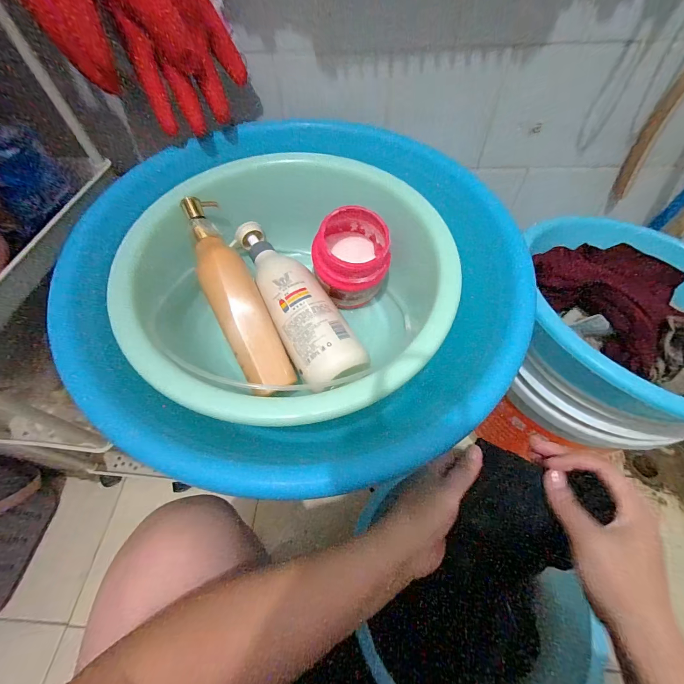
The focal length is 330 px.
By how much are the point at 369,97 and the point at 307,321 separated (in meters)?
0.334

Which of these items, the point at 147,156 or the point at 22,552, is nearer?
the point at 147,156

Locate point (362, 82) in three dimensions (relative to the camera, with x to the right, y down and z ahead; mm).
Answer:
(28, -348, 438)

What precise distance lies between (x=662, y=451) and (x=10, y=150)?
3.941 ft

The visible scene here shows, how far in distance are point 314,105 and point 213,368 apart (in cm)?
38.6

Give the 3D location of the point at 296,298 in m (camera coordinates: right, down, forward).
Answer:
(-0.052, -0.050, 0.378)

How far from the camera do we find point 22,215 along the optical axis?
38.4 centimetres

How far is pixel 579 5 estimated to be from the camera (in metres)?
0.369

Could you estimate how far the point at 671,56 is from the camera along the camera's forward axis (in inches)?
15.83

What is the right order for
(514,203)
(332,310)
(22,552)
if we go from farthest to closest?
(22,552) > (514,203) > (332,310)

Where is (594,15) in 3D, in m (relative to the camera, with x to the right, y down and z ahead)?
(0.291, -0.376, 0.375)

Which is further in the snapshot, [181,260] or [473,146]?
[473,146]

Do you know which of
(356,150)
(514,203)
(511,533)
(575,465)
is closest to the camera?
(575,465)

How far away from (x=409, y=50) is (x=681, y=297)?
20.51 inches

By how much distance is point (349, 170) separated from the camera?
1.412 ft

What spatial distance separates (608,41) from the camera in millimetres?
395

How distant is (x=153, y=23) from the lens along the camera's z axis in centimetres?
32.8

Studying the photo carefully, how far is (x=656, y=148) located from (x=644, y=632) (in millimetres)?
606

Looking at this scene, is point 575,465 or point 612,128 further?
point 612,128

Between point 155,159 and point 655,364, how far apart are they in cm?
66.2

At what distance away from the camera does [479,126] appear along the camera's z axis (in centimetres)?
47.4

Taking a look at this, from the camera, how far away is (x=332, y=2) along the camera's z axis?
1.256 feet

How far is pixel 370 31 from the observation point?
0.400m
